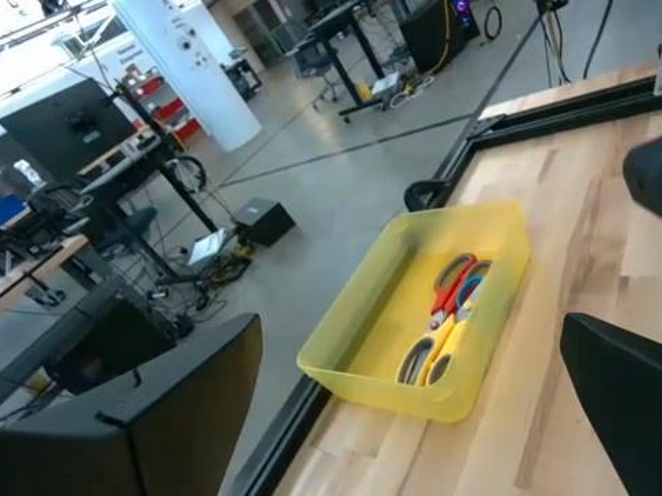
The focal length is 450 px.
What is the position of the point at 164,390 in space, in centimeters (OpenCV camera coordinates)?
(-2.5, 2.2, 7.0)

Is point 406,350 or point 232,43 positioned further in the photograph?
point 232,43

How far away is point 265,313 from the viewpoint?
2692 millimetres

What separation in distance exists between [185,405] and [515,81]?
149.53 inches

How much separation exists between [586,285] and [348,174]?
11.033 ft

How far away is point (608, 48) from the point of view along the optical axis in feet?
8.88

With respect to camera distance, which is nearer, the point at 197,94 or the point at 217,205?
the point at 217,205

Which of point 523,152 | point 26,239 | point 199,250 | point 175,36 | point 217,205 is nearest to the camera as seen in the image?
point 523,152

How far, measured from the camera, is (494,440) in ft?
1.19

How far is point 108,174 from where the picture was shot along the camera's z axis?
3.01 m

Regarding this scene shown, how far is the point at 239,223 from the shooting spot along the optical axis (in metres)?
3.57

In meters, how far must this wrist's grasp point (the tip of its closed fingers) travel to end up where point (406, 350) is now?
0.41

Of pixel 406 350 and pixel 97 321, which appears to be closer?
pixel 406 350

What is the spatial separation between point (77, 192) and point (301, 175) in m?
1.94

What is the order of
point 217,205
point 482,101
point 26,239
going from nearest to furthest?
point 26,239 → point 482,101 → point 217,205

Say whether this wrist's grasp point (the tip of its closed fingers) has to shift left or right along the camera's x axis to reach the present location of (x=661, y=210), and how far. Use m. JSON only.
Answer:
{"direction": "right", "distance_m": 0.107}

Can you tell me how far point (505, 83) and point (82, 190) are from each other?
312.2 centimetres

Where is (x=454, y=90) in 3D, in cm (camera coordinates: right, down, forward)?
(111.0, -141.7, 392.9)

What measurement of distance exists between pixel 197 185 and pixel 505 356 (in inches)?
173.34

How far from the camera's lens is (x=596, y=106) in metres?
0.65

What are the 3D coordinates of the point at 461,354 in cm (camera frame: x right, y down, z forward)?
(11.5, 9.4, 38.3)

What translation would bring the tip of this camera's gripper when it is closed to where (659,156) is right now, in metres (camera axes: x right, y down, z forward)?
(0.107, -0.056, 0.053)

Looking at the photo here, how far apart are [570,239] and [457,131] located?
292.5cm

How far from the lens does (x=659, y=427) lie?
7.0 centimetres

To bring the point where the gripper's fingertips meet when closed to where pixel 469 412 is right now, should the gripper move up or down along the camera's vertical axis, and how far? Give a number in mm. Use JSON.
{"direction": "down", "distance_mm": 130}

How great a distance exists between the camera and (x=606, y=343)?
8.4 centimetres

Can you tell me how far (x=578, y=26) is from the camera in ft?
10.71
